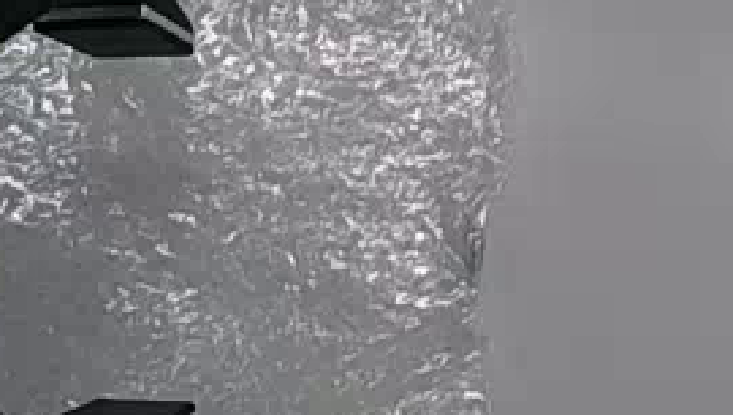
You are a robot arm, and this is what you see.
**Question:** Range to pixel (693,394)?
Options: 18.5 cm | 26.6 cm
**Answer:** 26.6 cm

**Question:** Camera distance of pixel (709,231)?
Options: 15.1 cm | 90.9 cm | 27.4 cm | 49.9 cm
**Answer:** 27.4 cm

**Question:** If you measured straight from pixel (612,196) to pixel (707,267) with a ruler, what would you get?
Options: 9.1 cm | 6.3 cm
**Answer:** 6.3 cm

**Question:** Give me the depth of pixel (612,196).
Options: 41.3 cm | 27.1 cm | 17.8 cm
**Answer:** 27.1 cm

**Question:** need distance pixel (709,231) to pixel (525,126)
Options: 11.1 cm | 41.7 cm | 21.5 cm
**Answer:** 11.1 cm

